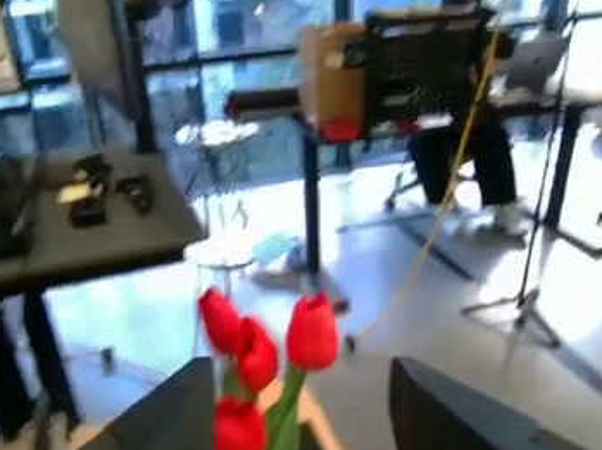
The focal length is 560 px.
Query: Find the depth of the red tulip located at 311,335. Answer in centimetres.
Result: 33.5 centimeters
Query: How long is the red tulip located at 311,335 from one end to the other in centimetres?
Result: 4.3 centimeters
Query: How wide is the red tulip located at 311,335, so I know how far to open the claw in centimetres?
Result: 2.9 centimeters
